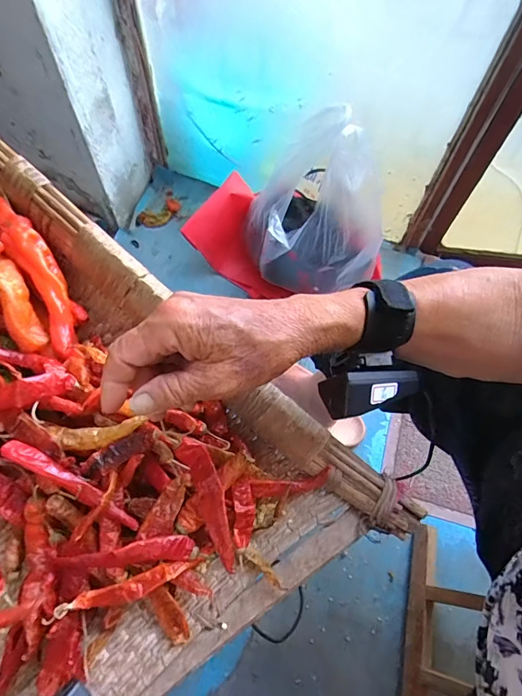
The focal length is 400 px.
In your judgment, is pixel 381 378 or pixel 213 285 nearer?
pixel 381 378

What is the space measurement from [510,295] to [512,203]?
676mm

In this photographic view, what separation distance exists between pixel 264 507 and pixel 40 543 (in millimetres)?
171

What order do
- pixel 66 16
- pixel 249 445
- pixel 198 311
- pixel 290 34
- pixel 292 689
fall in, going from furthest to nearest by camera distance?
pixel 290 34 → pixel 66 16 → pixel 292 689 → pixel 249 445 → pixel 198 311

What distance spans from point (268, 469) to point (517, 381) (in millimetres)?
210

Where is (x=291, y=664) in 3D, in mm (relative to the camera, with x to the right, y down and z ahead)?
(46, 481, 583)

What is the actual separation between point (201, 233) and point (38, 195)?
536 mm

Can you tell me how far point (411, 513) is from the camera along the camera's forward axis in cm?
31.2

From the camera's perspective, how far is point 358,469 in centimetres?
31.9

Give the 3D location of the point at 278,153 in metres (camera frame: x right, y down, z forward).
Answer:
(0.038, -0.424, 0.917)

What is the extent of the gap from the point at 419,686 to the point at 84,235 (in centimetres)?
73.0

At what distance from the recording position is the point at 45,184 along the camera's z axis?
36.6 centimetres

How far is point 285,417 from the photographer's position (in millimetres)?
327

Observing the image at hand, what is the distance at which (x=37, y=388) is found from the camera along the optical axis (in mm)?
298

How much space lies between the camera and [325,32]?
0.82 metres

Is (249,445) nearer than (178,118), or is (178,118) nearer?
(249,445)

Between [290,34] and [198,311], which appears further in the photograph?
[290,34]

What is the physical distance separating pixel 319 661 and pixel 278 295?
0.70m

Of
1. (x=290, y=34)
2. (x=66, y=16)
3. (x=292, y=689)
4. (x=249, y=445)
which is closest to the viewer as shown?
(x=249, y=445)

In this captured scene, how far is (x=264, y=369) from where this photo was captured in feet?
0.77

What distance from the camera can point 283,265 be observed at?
0.77m

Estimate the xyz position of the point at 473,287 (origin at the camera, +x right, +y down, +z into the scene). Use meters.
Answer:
(0.145, -0.040, 0.275)

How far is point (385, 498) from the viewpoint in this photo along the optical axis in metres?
0.31
